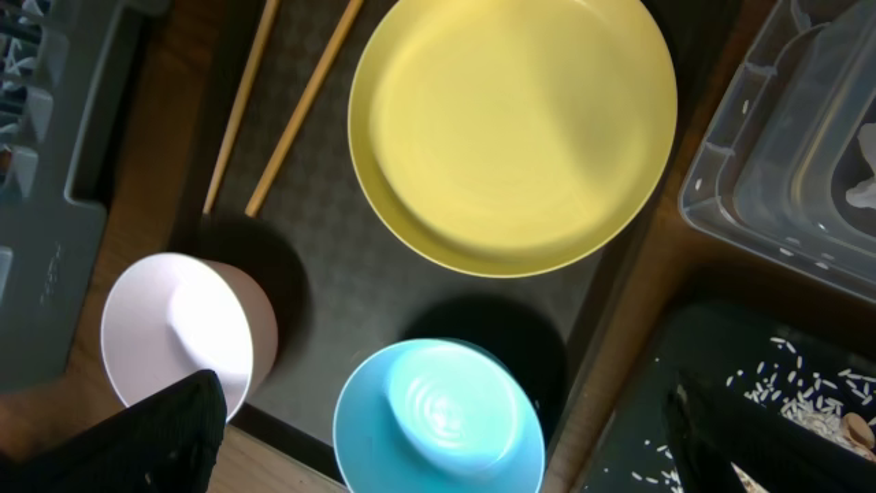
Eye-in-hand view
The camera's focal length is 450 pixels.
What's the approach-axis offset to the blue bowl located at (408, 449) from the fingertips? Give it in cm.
13.4 cm
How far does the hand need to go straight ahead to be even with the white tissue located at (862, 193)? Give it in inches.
5.4 in
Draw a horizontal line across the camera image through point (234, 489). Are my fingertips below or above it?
above
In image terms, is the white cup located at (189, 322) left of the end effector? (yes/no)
yes
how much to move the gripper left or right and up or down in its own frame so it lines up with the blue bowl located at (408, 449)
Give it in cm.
1.7 cm left, 16.9 cm down
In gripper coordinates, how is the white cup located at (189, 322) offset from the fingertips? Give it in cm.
18.4 cm left, 11.8 cm down, 20.2 cm forward
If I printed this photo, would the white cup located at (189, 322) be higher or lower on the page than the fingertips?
higher
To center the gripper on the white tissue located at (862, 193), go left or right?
right
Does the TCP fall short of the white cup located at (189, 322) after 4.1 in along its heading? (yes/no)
yes
